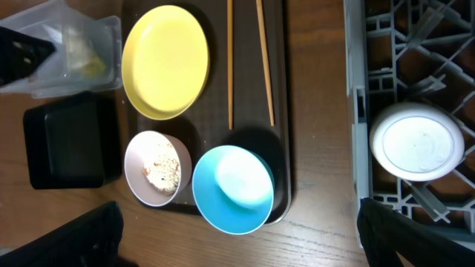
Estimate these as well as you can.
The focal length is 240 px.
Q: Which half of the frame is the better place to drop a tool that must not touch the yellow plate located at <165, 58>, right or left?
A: right
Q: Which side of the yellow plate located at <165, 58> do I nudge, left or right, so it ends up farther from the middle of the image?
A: right
